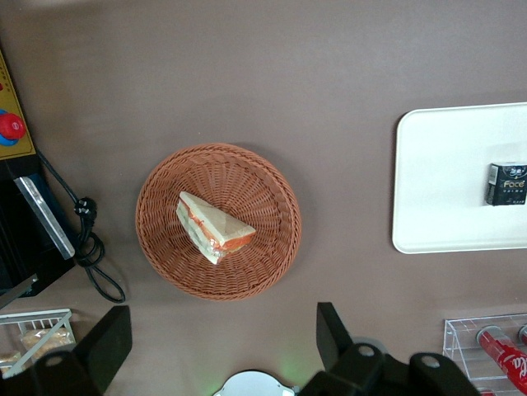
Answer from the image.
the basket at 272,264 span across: 290 millimetres
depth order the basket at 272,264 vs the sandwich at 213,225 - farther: the basket
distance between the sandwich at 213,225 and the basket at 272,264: 151 millimetres
